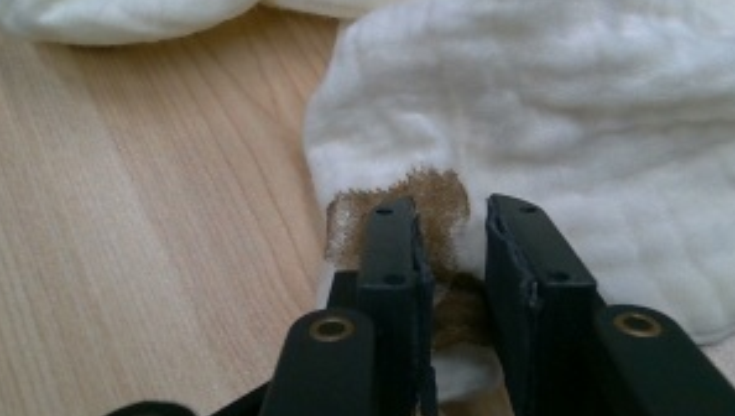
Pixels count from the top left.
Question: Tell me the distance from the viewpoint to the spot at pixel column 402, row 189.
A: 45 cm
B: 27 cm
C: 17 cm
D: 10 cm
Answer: D

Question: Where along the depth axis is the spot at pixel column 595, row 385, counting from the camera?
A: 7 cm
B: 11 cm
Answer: A

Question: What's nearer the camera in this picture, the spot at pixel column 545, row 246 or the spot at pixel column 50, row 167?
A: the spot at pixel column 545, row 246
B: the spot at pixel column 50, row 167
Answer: A

